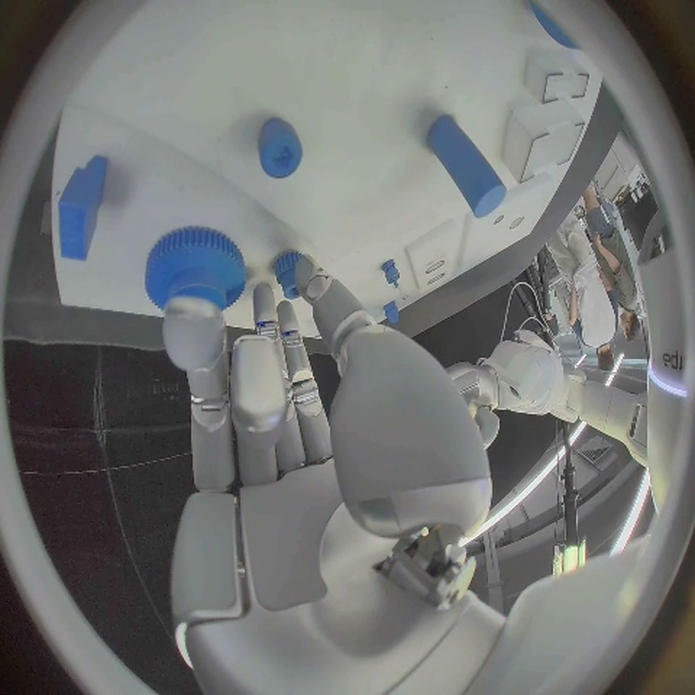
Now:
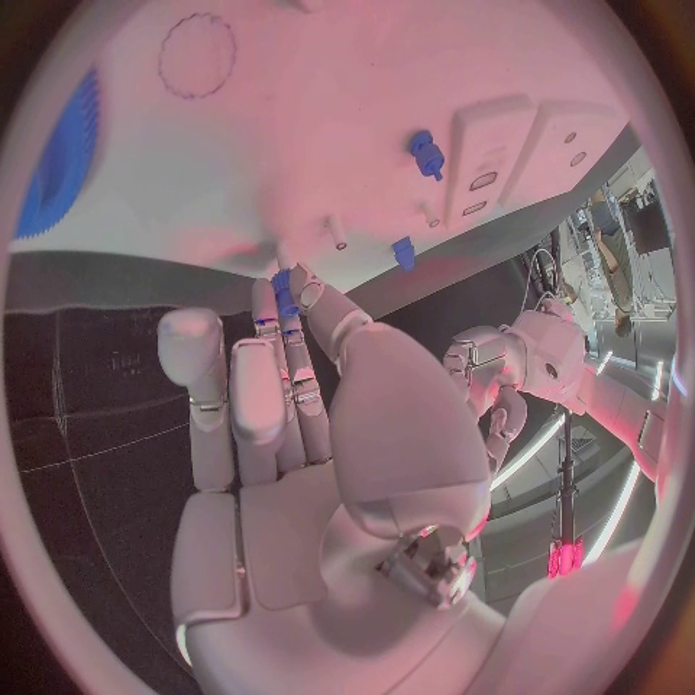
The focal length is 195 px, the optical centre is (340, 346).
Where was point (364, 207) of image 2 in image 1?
[359, 295]
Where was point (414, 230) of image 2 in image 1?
[396, 298]
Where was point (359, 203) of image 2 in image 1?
[356, 294]
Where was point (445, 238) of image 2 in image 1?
[422, 295]
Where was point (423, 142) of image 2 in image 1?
[389, 266]
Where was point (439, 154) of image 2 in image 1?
[396, 272]
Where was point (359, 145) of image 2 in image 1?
[354, 275]
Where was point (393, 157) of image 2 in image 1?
[373, 273]
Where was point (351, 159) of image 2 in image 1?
[350, 281]
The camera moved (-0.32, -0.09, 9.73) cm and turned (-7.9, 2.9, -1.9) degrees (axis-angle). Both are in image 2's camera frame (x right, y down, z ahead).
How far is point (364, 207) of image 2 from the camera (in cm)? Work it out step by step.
Same point in image 1: (359, 295)
Lens distortion: too large to triangulate
Depth ≈ 12.4 cm
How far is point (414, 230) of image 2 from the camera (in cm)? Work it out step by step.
Same point in image 1: (396, 298)
Lens distortion: too large to triangulate
Depth ≈ 17.3 cm
